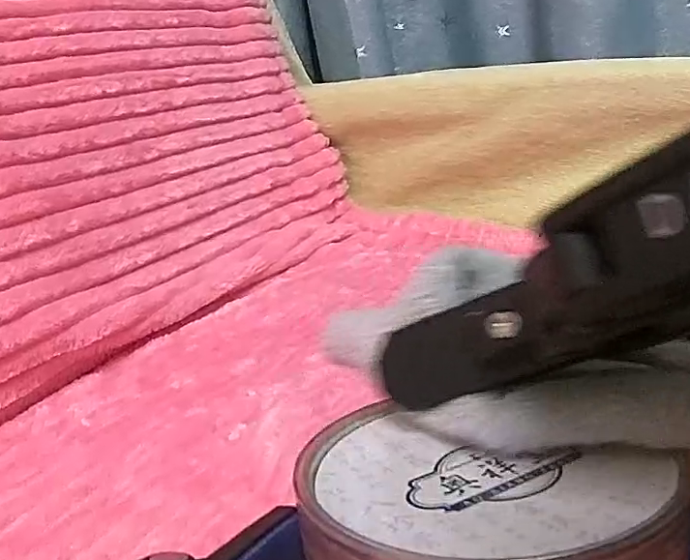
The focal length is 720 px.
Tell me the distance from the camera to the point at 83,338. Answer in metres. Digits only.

0.436

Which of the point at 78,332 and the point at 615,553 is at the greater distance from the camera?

point at 78,332

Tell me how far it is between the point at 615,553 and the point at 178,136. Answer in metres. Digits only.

0.515

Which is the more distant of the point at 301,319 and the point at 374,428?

point at 301,319

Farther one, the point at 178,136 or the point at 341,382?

point at 178,136

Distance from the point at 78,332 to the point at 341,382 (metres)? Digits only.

0.187

